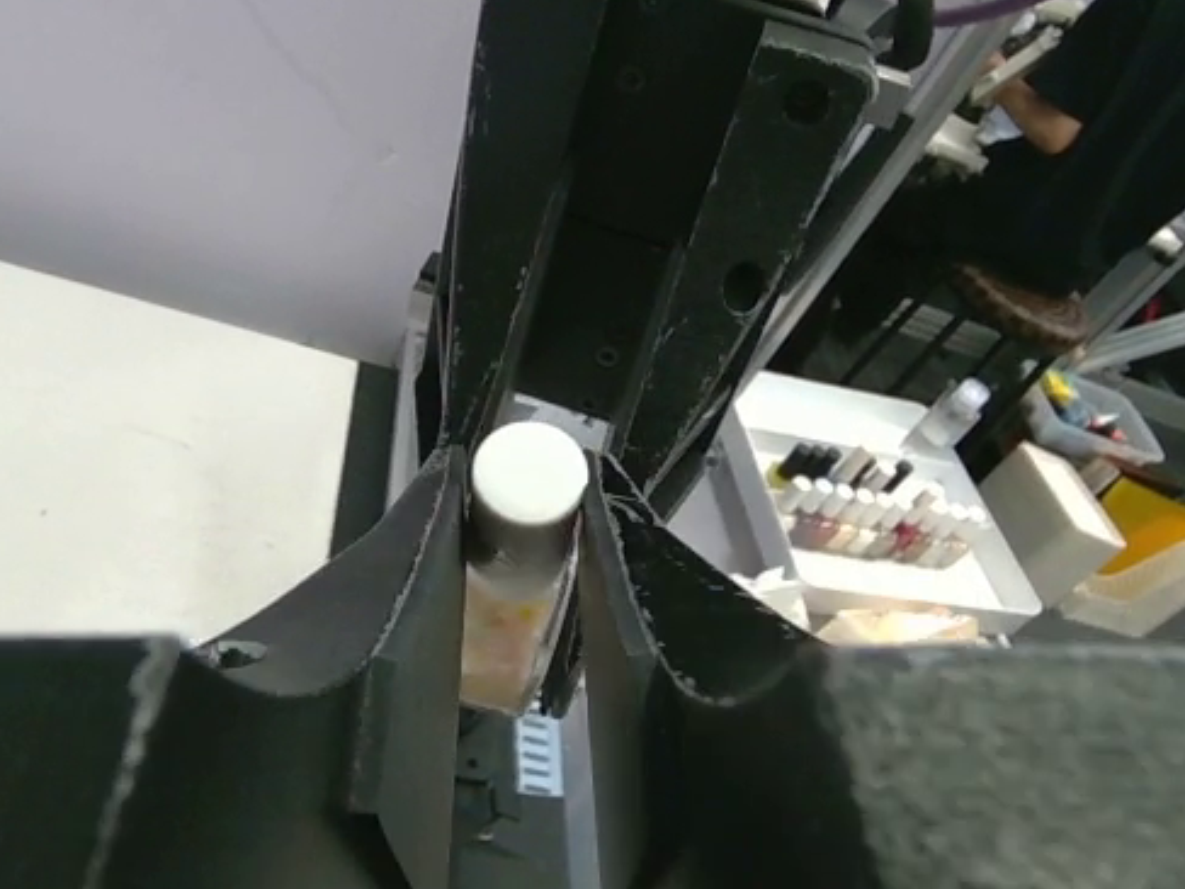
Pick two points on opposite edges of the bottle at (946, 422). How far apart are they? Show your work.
Physical size ≈ 7.9 cm
Endpoints: (926, 445), (980, 385)
Size in the image = sqrt((980 - 926)^2 + (445 - 385)^2) = 81 px
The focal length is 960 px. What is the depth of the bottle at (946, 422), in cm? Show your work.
Depth = focal length * physical size / size in the image = 960 * 7.9 / 81 = 93.6 cm
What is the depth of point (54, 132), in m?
0.72
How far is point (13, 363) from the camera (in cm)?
66.6
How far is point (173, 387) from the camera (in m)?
0.71
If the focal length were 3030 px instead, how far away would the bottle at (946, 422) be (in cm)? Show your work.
Depth = focal length * physical size / size in the image = 3030 * 7.9 / 81 = 295.5 cm
